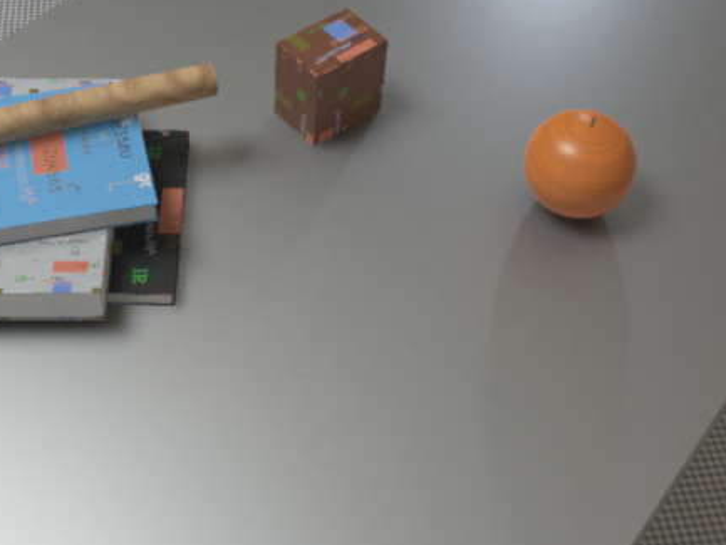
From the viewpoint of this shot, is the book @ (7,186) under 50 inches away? Yes
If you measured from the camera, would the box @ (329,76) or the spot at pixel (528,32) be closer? box @ (329,76)
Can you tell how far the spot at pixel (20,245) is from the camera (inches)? 29.3
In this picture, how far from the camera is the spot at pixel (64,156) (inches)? 30.5
